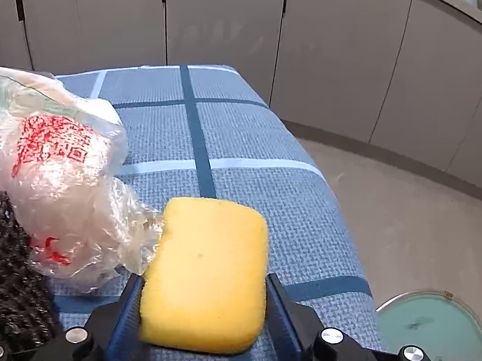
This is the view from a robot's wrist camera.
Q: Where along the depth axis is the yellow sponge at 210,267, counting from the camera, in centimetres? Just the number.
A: 11.7
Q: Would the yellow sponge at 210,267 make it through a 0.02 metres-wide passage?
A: no
